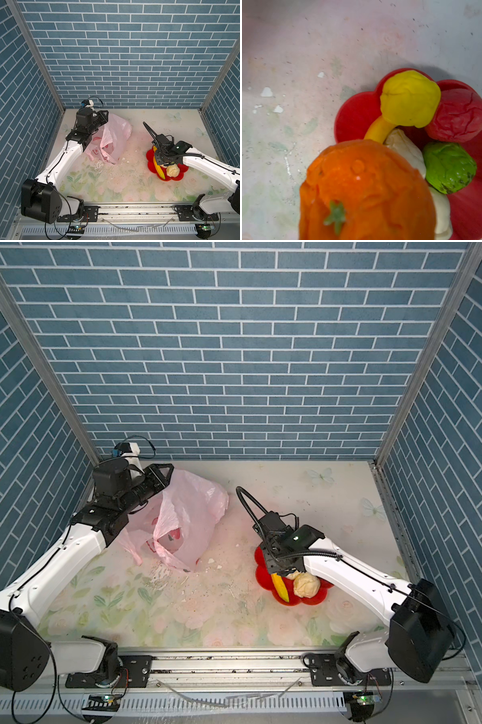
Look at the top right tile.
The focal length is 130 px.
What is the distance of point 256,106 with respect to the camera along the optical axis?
0.780 feet

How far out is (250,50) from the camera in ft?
0.801

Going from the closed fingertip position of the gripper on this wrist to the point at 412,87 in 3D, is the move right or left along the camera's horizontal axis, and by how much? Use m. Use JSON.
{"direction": "right", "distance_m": 0.058}

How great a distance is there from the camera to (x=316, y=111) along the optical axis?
240mm

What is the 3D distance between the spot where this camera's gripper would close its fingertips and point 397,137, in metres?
0.124

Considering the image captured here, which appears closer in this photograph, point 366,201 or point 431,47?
point 366,201

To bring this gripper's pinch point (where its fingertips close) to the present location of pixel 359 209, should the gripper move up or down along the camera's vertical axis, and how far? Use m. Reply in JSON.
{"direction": "up", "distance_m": 0.017}

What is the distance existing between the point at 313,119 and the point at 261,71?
0.124m

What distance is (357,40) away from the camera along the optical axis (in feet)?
0.820

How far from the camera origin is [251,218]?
8.88 inches

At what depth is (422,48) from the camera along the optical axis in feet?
0.828

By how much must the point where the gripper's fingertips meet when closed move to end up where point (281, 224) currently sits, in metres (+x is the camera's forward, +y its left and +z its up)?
(0.134, 0.137, -0.116)

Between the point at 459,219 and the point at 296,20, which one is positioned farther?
the point at 296,20

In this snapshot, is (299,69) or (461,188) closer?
(461,188)

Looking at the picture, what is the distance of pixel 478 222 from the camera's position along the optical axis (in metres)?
0.190

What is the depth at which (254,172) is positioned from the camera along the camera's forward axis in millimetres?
231

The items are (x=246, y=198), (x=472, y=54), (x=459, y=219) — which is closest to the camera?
(x=459, y=219)

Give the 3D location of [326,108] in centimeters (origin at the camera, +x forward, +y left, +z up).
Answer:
(24.0, 6.3, 1.7)

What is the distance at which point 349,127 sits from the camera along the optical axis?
0.203 meters

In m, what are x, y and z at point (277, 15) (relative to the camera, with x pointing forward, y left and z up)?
(0.249, 0.153, 0.176)

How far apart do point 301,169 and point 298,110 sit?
3.82 inches

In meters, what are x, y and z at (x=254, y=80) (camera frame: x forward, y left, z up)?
(0.241, 0.192, 0.065)

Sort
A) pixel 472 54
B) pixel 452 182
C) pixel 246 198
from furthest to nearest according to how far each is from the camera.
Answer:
pixel 472 54 → pixel 246 198 → pixel 452 182

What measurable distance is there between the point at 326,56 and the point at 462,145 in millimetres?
271

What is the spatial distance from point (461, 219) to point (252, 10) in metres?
0.480

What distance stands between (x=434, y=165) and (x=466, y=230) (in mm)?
105

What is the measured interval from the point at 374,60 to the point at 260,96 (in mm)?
214
